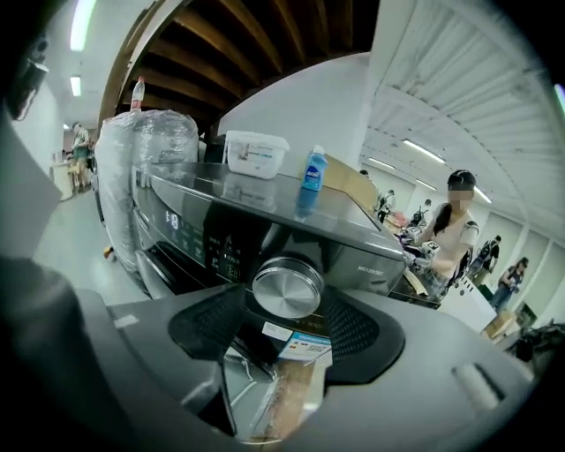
Figure out the depth difference between pixel (262,154) and the closer pixel (305,203)
Use centimeters. Digits only. 14.7
Compute the depth of the white box near (255,151) in camera coordinates. Use centimeters. Digits only. 30.0
What's the extra depth of pixel (310,144) beyond pixel (220,335) in centimeters? Digits only. 126.7
From where this photo was taken, how far away is the blue bottle near (313,170) in centimeters? Digits only. 32.0
Is the camera more than 10 cm away from pixel (347,318)? Write 1 for yes and 0 for no. 0
Which one is less deep in the scene, pixel (259,106) or pixel (216,214)? pixel (216,214)
